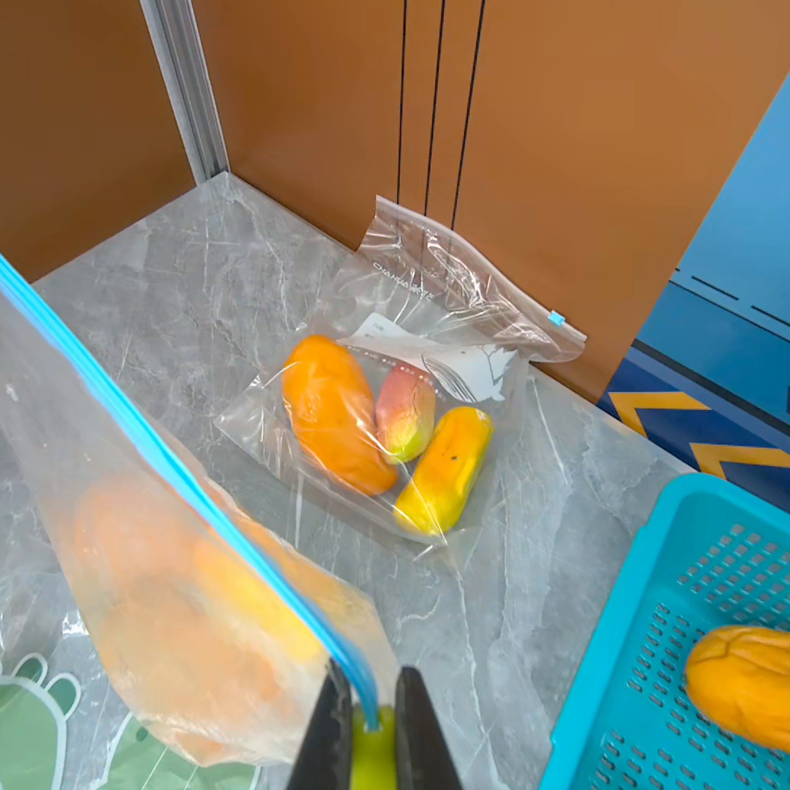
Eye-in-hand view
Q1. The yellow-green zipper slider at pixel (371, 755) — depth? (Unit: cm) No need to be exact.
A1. 8

